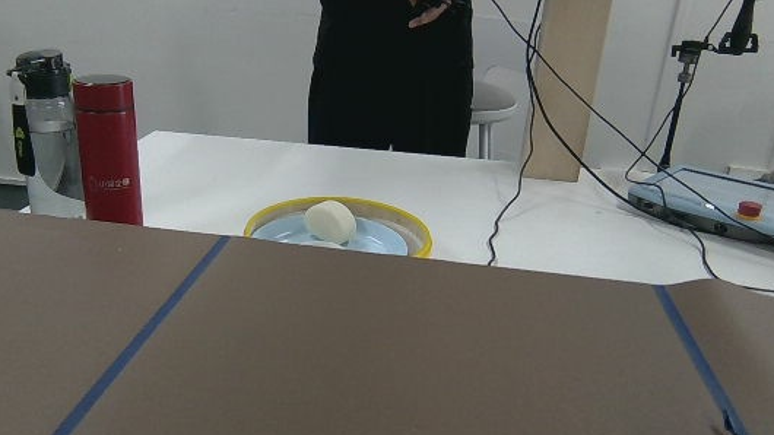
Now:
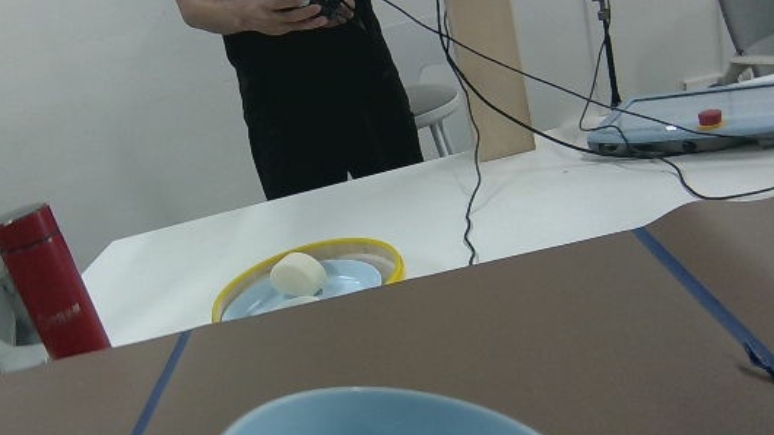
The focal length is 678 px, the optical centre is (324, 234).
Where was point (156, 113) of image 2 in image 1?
[224, 21]
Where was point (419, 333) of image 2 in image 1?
[438, 308]
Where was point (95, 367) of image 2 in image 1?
[135, 239]
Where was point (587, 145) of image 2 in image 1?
[627, 195]
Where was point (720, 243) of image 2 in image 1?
[727, 321]
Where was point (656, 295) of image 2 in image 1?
[657, 346]
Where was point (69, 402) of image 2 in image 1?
[106, 262]
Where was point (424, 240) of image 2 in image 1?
[450, 229]
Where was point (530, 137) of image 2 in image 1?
[577, 170]
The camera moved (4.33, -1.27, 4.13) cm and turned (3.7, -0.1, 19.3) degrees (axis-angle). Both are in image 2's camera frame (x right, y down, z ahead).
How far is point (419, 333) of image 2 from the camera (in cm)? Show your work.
In image 1: (438, 308)
Lens distortion: small
Without the rotation = (438, 308) rotated by (-3.7, 0.1, -19.3) degrees = (466, 309)
Disparity in x = 466 - 419 = 47 px
Pixels from centre = 466 - 324 = 142 px
Depth = (focal length · move right - pixels from centre · move ahead) / disparity = (678 · 4.33 - 142 · 4.13) / 47 = (2935.74 - 586.46) / 47 = 2349.28 / 47 = 50.0 cm
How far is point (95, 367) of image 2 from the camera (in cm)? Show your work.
In image 1: (135, 239)
Lens distortion: small
Without the rotation = (135, 239) rotated by (-3.7, 0.1, -19.3) degrees = (155, 344)
Disparity in x = 155 - 95 = 60 px
Pixels from centre = 155 - 324 = -169 px
Depth = (focal length · move right - pixels from centre · move ahead) / disparity = (678 · 4.33 - (-169) · 4.13) / 60 = (2935.74 - (-697.97)) / 60 = 3633.71 / 60 = 60.6 cm
